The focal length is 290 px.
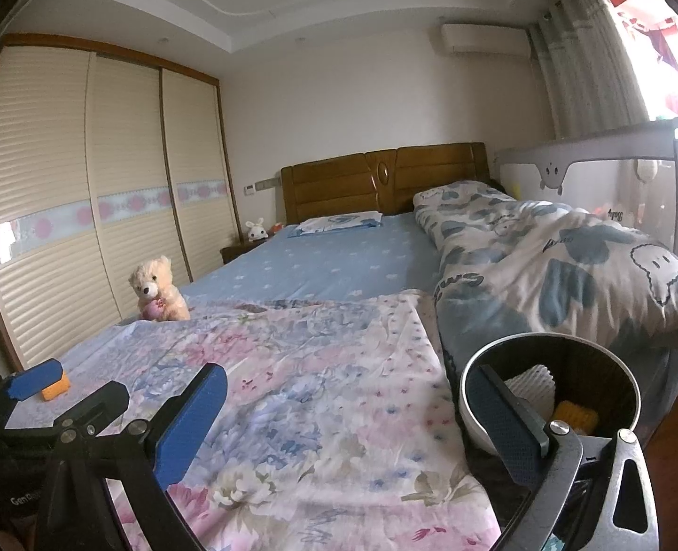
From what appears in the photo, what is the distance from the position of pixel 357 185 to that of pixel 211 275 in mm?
1446

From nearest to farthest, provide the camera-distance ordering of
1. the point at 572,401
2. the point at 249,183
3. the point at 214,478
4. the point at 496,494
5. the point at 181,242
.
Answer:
the point at 496,494, the point at 214,478, the point at 572,401, the point at 181,242, the point at 249,183

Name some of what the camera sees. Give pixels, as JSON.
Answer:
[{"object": "round trash bin", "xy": [469, 406]}, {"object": "white foam net", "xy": [534, 383]}]

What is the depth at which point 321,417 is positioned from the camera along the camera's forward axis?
10.22 inches

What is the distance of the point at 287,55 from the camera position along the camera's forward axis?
2.099 metres

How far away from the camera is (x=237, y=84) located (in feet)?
7.462

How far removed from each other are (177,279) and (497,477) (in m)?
2.193

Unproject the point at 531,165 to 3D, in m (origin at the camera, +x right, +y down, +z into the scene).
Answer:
(1.076, -0.627, 1.279)

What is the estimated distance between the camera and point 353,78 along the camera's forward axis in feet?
6.779

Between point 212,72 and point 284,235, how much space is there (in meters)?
1.850

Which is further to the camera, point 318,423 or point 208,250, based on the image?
point 208,250

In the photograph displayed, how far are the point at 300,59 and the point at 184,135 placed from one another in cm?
124.0

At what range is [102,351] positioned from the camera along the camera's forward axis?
48.6 centimetres

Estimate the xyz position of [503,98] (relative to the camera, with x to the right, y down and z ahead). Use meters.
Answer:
(1.368, -1.500, 1.800)

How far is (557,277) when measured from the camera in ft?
1.227

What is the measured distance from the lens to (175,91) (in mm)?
1754

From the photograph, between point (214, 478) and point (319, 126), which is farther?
point (319, 126)

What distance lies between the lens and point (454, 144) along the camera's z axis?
2026mm
